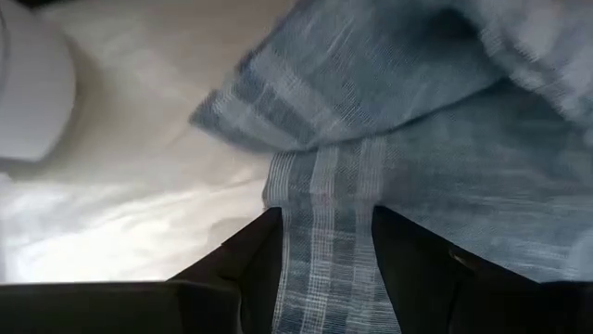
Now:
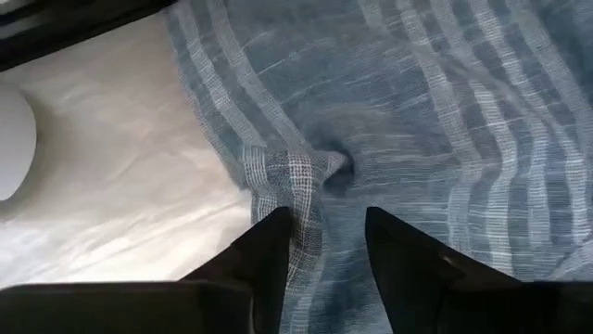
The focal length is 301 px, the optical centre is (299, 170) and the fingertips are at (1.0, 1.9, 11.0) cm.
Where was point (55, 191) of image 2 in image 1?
[87, 156]
